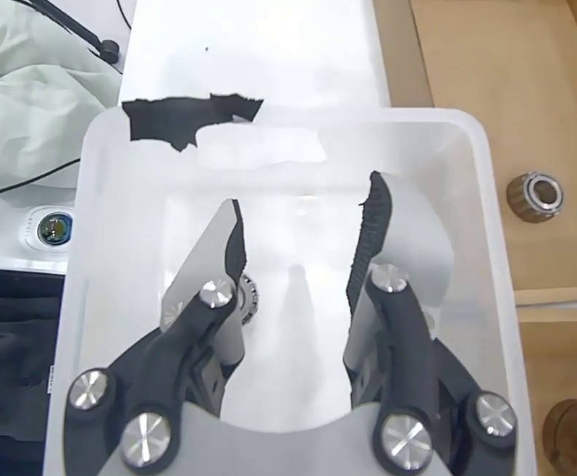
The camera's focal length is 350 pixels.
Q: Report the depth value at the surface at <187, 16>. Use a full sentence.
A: The camera depth at the surface at <187, 16> is 281 mm.
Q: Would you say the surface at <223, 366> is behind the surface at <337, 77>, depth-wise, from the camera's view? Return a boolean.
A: false
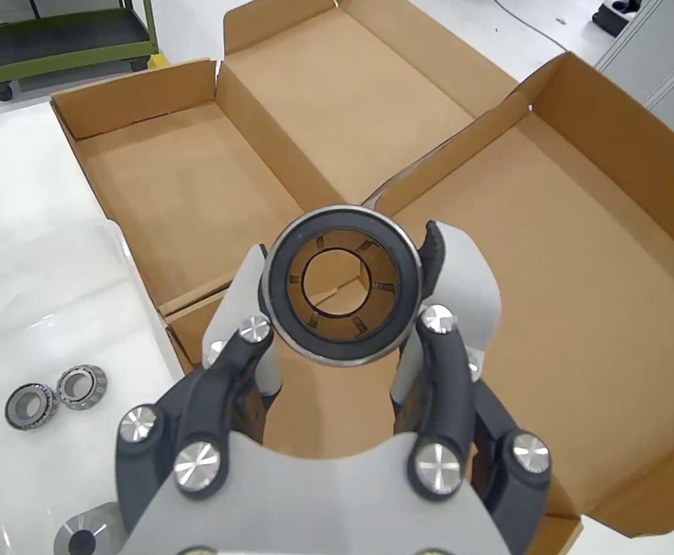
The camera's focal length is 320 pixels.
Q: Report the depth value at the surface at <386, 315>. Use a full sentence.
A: The camera depth at the surface at <386, 315> is 101 mm.
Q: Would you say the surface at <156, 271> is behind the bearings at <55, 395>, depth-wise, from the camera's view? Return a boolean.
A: true
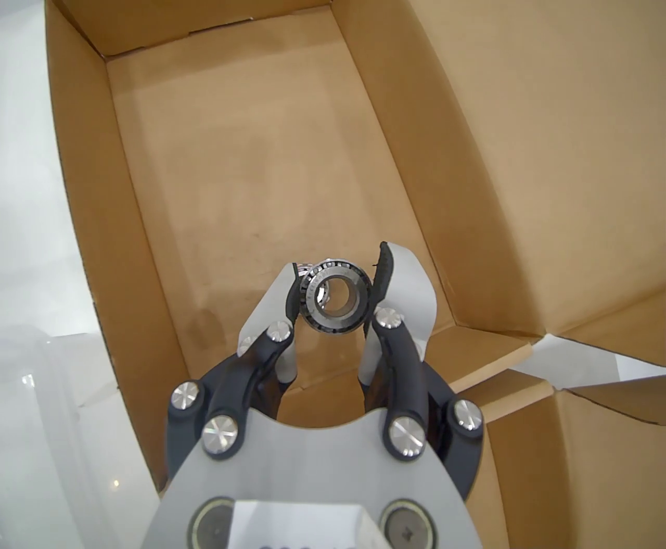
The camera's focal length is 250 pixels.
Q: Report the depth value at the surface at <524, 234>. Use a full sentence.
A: The camera depth at the surface at <524, 234> is 129 mm.
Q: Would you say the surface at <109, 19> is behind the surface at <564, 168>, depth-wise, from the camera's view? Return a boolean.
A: true
